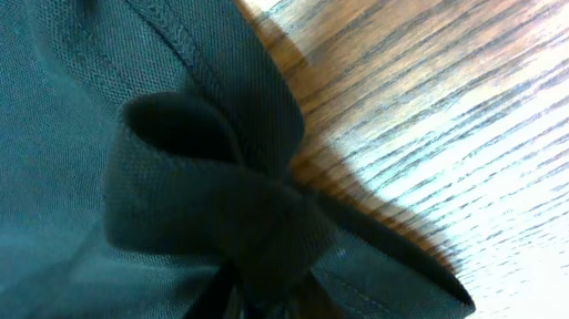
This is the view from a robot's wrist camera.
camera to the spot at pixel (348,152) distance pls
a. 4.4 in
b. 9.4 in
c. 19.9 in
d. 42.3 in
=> a. 4.4 in
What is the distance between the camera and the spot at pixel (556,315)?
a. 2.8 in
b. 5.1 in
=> b. 5.1 in
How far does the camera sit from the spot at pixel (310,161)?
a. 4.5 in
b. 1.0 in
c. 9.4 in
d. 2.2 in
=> a. 4.5 in
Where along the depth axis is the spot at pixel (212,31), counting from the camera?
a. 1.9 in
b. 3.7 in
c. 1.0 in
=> b. 3.7 in
